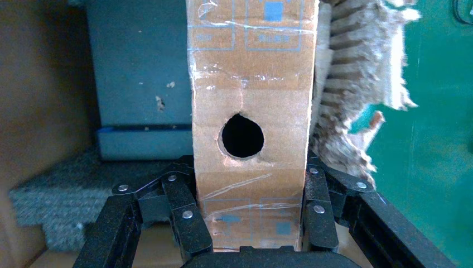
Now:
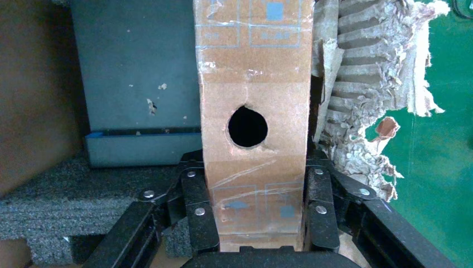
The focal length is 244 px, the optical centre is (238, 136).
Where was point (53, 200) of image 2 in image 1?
[68, 189]
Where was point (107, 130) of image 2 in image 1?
[117, 126]
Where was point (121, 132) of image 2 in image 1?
[131, 127]
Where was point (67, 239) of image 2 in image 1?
[81, 226]
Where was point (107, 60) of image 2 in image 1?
[119, 59]
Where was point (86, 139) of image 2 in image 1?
[97, 134]
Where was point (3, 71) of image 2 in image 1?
[24, 68]
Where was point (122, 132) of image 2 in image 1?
[132, 127]
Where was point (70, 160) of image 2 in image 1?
[81, 153]
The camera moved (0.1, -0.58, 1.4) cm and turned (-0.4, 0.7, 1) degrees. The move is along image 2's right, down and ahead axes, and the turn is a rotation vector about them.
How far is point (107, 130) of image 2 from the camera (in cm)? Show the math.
Match in image 1: (117, 126)
Lens distortion: small
With the camera's turn undone = (117, 126) rotated by (0.4, -0.7, -1) degrees = (113, 126)
Shift in x = 113 - 107 = 6 px, too small to triangulate
Depth by eye ~ 29.4 cm
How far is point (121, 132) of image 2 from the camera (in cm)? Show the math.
Match in image 1: (131, 127)
Lens distortion: small
With the camera's turn undone = (131, 127) rotated by (0.4, -0.7, -1) degrees = (127, 127)
Shift in x = 127 - 121 = 6 px, too small to triangulate
Depth by eye ~ 29.5 cm
